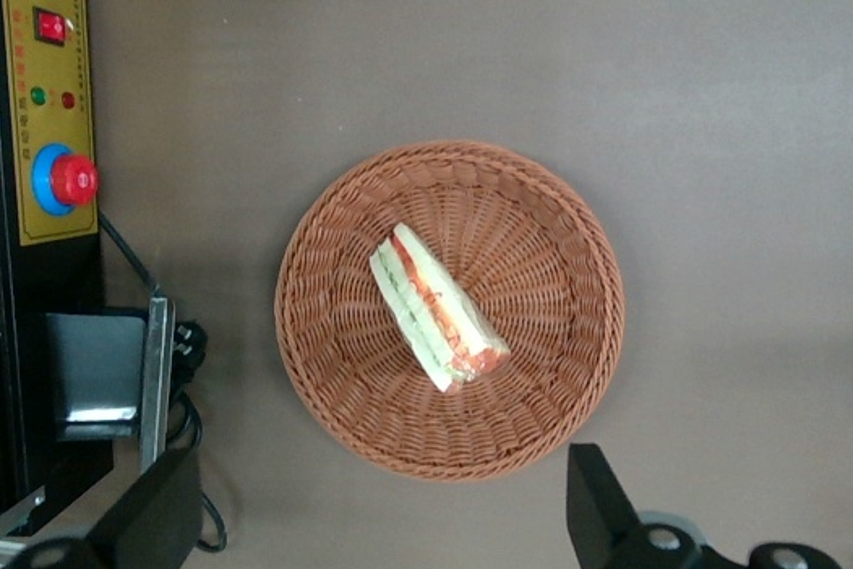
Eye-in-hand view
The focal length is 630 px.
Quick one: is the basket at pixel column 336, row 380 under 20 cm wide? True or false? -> false
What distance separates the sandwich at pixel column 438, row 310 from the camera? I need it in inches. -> 18.9 in
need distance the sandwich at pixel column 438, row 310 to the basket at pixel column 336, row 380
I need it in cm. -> 14.7 cm
